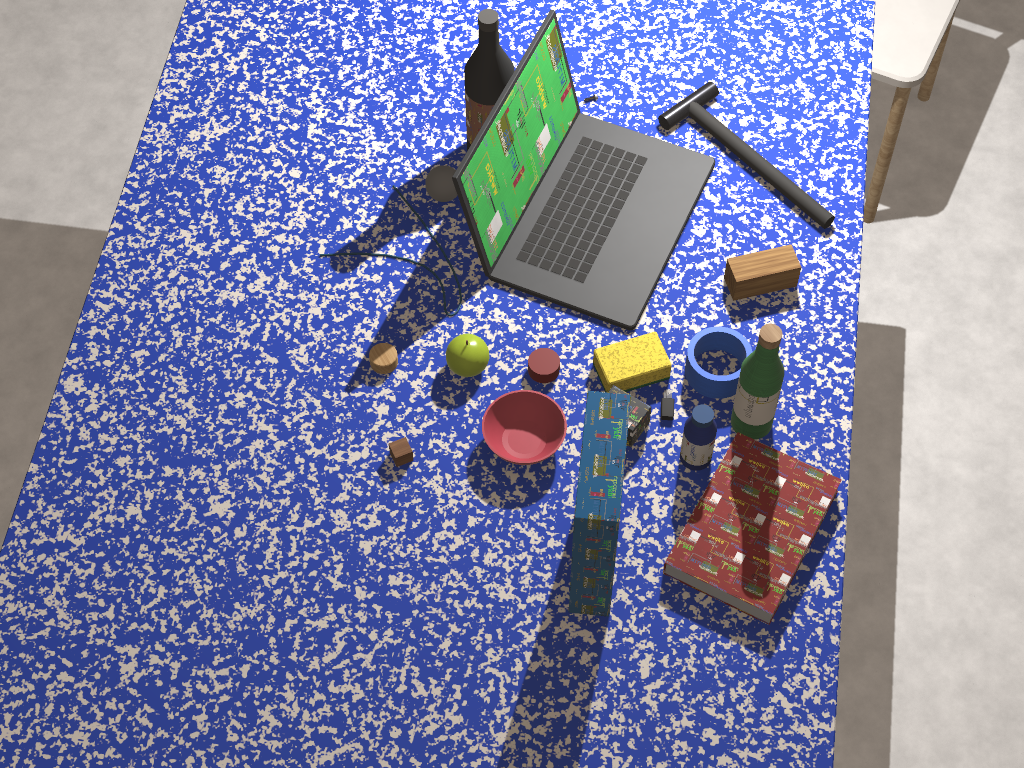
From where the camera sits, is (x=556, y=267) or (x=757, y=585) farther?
(x=556, y=267)

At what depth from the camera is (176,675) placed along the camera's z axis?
2.334 meters

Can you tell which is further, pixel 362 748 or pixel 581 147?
pixel 581 147

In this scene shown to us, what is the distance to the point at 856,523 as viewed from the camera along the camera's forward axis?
340.1 centimetres

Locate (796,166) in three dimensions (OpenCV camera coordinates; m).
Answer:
(0.451, -0.345, 2.787)

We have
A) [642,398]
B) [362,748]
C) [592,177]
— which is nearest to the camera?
[362,748]

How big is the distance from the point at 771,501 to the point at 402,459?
1.706 ft

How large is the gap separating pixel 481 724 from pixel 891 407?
1.533 meters

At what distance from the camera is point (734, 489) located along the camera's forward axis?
2.441 metres

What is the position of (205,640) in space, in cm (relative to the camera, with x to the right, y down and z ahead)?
(-41.1, 34.4, 236.0)

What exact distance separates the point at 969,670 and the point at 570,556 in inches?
45.37

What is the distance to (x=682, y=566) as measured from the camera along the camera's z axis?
7.804 ft

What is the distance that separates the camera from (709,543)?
7.864 ft

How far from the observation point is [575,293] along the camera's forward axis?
2.644 meters

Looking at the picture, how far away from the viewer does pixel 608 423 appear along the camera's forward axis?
221.6 cm

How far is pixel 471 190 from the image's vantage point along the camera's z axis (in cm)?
254.3

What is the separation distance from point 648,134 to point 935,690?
1.179 meters
